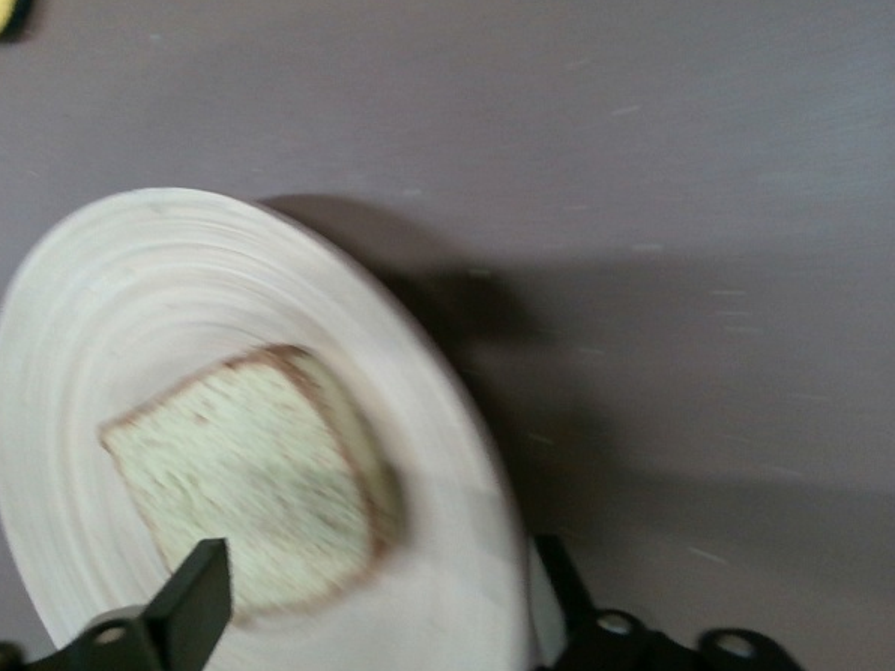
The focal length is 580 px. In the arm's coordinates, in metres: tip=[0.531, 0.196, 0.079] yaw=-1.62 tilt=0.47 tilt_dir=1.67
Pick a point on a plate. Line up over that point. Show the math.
Plate: at (431, 415)
Where the gripper would land: (450, 484)
Offset right in the image ~ -0.006 m
Offset up in the image ~ 0.026 m
Image right, in the arm's axes = (cos(yaw), sin(yaw)) = (cos(-1.62), sin(-1.62)) = (-0.049, -0.999)
Image up, in the arm's axes = (-sin(yaw), cos(yaw)) = (0.999, -0.049)
Move = offset right * image right + offset up * image up = -0.006 * (-0.049, -0.999) + 0.026 * (0.999, -0.049) = (0.026, 0.005) m
New position = tip + move = (0.531, 0.196) + (0.026, 0.005) = (0.557, 0.201) m
Length of the move = sqrt(0.026**2 + 0.005**2) = 0.026 m
Lined up to begin with (within 0.02 m)? 0.026 >= 0.02, so no
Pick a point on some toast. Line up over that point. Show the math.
Toast: at (259, 497)
Where the gripper would land: (450, 484)
Offset right in the image ~ -0.096 m
Offset up in the image ~ -0.027 m
Image right, in the arm's axes = (cos(yaw), sin(yaw)) = (cos(-1.62), sin(-1.62)) = (-0.049, -0.999)
Image up, in the arm's axes = (-sin(yaw), cos(yaw)) = (0.999, -0.049)
Move = offset right * image right + offset up * image up = -0.096 * (-0.049, -0.999) + (-0.027) * (0.999, -0.049) = (-0.022, 0.097) m
New position = tip + move = (0.531, 0.196) + (-0.022, 0.097) = (0.509, 0.293) m
Length of the move = sqrt((-0.022)**2 + 0.097**2) = 0.099 m
Lined up to begin with (within 0.02 m)? 0.099 >= 0.02, so no
